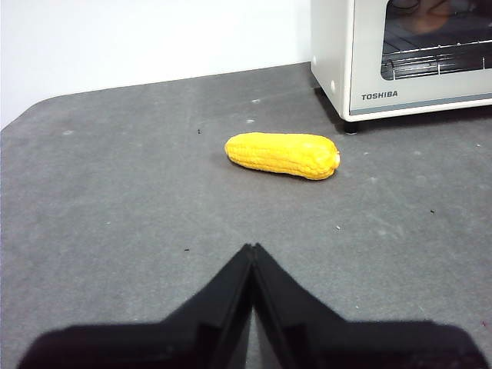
- Compute the distance along the gripper's forward axis from the finger tips to the yellow ridged vegetable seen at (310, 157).
- 232mm
- Give me the side offset to the yellow ridged vegetable, measured from the fingertips.
- right 58mm
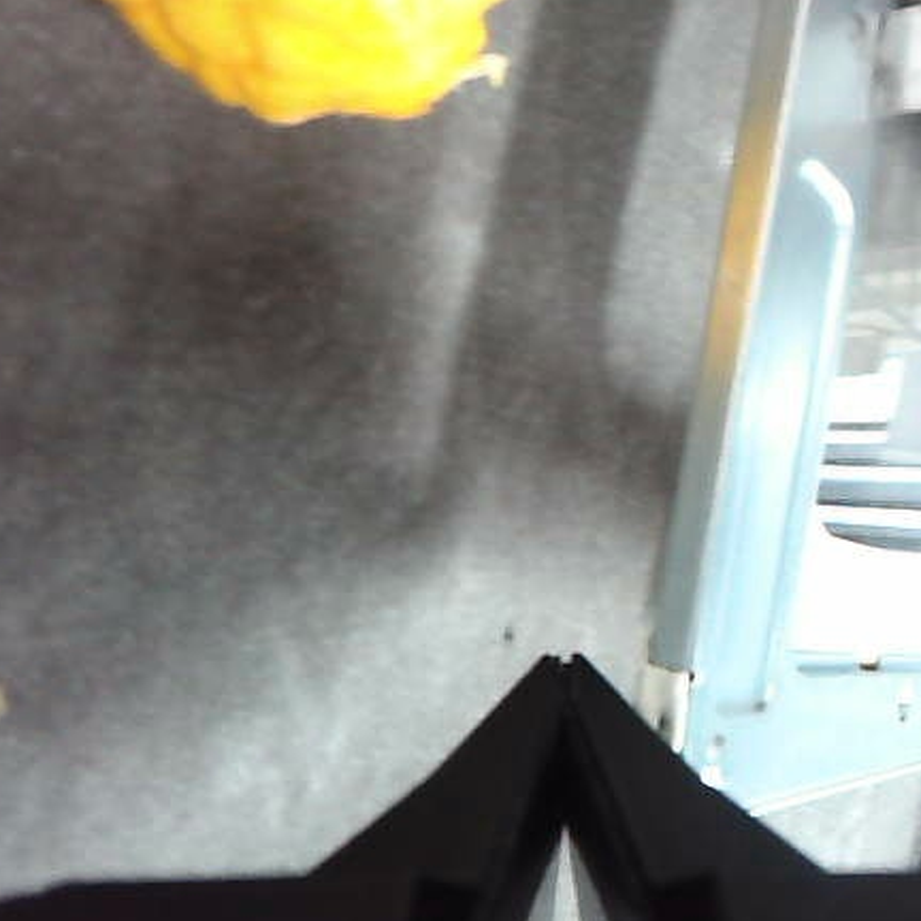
- Give me the side offset to the yellow ridged vegetable, measured from the fingertips.
- left 27mm
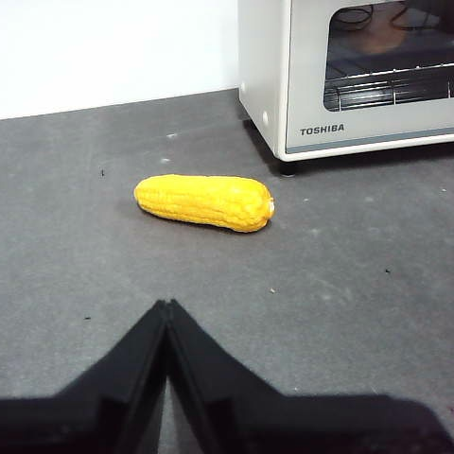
- Give me the side offset to the yellow ridged vegetable, measured from the fingertips.
- right 58mm
